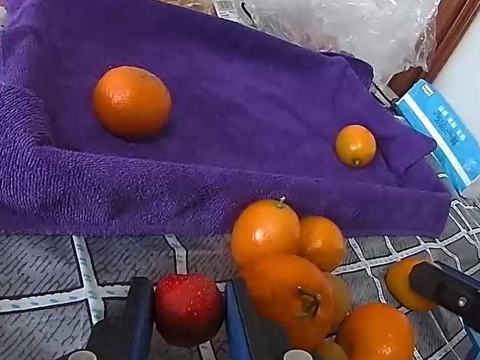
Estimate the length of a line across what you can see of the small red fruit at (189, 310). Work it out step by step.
True size ≈ 2.4 cm
Opposite edges: (189, 273), (189, 348)
Size in the image = 348 - 273 = 75 px
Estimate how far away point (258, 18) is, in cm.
36.7
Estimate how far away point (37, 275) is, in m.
0.127
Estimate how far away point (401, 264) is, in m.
0.202
